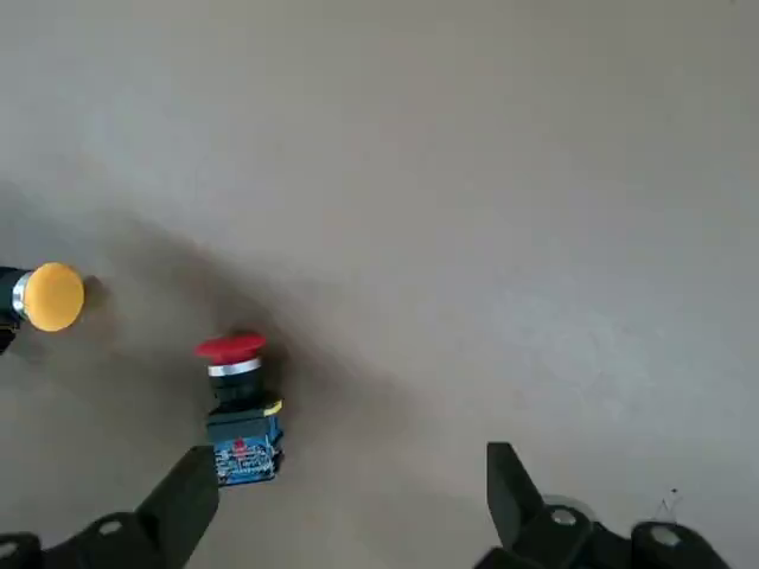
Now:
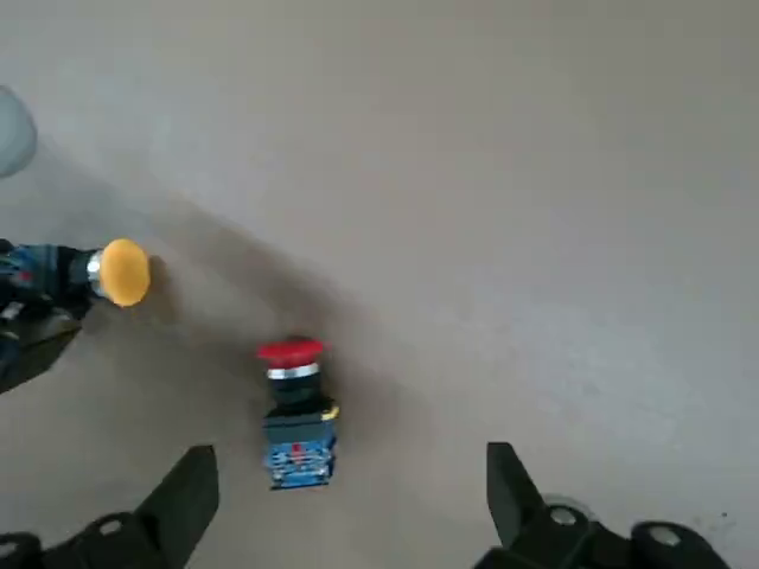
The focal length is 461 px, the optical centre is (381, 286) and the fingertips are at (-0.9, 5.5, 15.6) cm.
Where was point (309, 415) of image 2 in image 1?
[251, 411]
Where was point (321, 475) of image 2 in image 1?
[266, 471]
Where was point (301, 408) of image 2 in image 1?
[243, 404]
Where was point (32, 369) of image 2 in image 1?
out of view
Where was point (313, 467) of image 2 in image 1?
[257, 463]
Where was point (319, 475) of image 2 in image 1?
[264, 471]
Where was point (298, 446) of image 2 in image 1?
[240, 442]
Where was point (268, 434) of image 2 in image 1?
[210, 432]
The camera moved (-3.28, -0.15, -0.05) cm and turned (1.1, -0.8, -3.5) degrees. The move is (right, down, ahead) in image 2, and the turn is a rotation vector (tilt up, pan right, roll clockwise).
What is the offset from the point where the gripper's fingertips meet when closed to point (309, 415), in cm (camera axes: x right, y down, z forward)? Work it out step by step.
Match in image 1: (251, 411)
Lens distortion: small
With the camera's turn undone = (251, 411) rotated by (-1.1, 0.8, 3.5) degrees = (250, 412)
Shift in x = 250 − 309 = -59 px
Pixels from centre = 250 − 381 = -131 px
Depth = (focal length × move right − pixels from centre × move ahead) ÷ shift = (461 × (-3.28) − (-131) × (-0.05)) ÷ (-59) = (-1512.08 − 6.55) ÷ (-59) = -1518.63 ÷ (-59) = 25.7 cm
Right of the camera = (x − centre x) × depth ÷ focal length = (309 − 381) × 25.7 ÷ 461 = -4.0 cm
Down from the camera = (y − centre y) × depth ÷ focal length = (415 − 286) × 25.7 ÷ 461 = 7.2 cm
Offset = (right, down, depth) − fingertips = (-4.0, 7.2, 25.7) − (-0.9, 5.5, 15.6) = (-3.1, 1.7, 10.1) cm
Between the fingers? no
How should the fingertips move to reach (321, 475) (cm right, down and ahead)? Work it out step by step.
Match in image 1: (266, 471)
Lens distortion: small
With the camera's turn undone = (266, 471) rotated by (-1.1, 0.8, 3.5) degrees = (261, 473)
Shift in x = 261 − 321 = -60 px
Pixels from centre = 261 − 381 = -120 px
Depth = (focal length × move right − pixels from centre × move ahead) ÷ shift = (461 × (-3.28) − (-120) × (-0.05)) ÷ (-60) = (-1512.08 − 6) ÷ (-60) = -1518.08 ÷ (-60) = 25.3 cm
Right of the camera = (x − centre x) × depth ÷ focal length = (321 − 381) × 25.3 ÷ 461 = -3.3 cm
Down from the camera = (y − centre y) × depth ÷ focal length = (475 − 286) × 25.3 ÷ 461 = 10.4 cm
Offset = (right, down, depth) − fingertips = (-3.3, 10.4, 25.3) − (-0.9, 5.5, 15.6) = (-2.4, 4.9, 9.7) cm
Between the fingers? no
